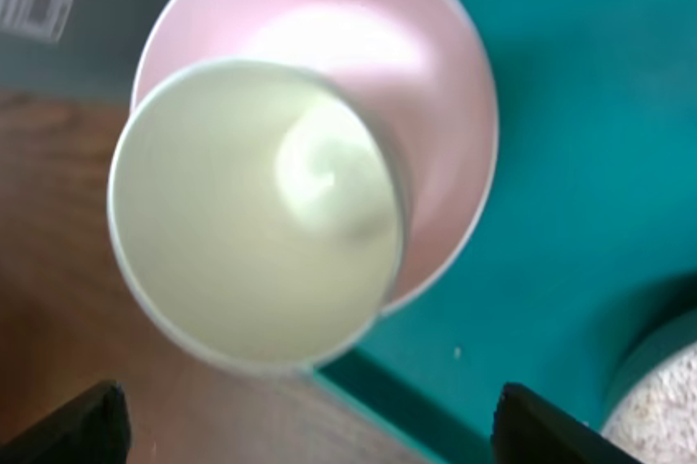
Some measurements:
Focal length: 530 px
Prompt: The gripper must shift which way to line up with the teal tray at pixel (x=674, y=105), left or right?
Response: I'd say right.

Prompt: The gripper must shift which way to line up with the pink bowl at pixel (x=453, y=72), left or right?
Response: I'd say right.

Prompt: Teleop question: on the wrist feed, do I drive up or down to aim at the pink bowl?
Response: Move up in the image.

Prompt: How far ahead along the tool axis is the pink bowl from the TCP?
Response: 7.6 cm ahead.

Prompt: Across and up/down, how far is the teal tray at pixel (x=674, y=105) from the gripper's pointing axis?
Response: Move 11.4 cm right and 3.4 cm up.

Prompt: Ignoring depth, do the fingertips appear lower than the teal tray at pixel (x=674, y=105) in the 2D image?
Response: Yes.

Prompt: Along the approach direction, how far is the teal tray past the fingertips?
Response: About 9.3 cm.

